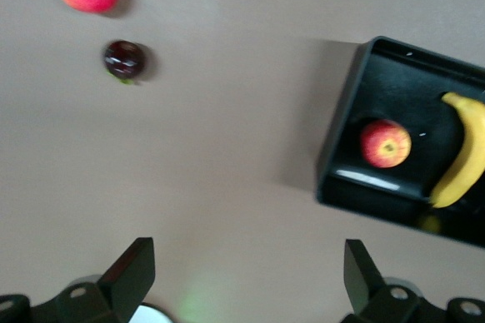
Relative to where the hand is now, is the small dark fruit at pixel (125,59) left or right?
left

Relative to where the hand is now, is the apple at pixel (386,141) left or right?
right

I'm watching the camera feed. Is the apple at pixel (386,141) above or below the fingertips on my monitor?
above

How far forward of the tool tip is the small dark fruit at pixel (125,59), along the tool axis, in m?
0.314

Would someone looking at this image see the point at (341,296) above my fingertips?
no

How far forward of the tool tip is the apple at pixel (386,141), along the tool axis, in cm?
30.6

